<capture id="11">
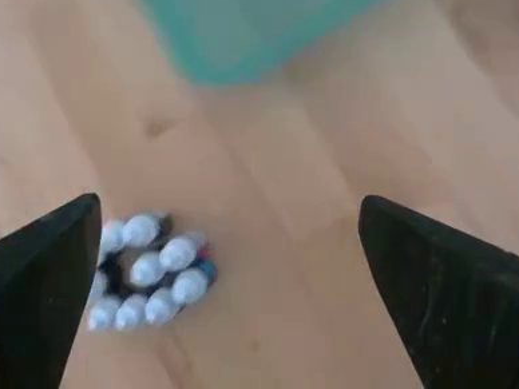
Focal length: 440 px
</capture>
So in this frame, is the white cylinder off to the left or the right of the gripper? left
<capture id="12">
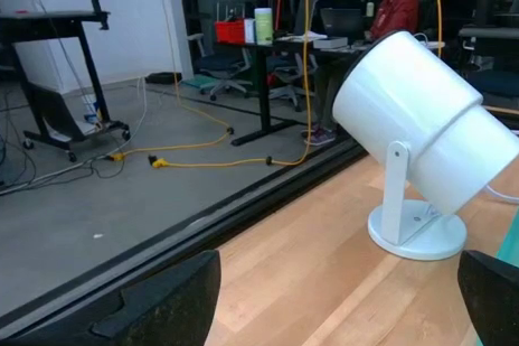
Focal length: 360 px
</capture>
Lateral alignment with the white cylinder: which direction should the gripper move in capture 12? right
